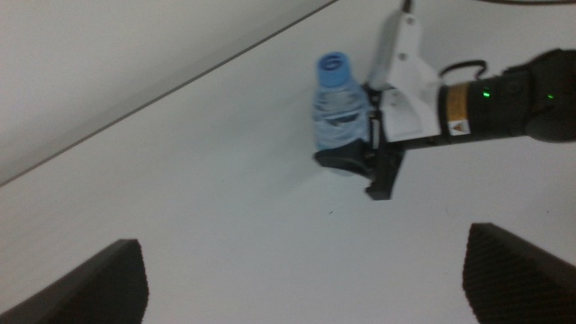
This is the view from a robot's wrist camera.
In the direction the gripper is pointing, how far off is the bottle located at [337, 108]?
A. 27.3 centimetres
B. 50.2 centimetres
A
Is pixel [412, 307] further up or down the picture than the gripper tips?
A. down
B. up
A
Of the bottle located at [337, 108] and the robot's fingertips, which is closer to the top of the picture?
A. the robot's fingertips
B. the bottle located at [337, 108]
B
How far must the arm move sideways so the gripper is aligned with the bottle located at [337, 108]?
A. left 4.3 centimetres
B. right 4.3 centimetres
B
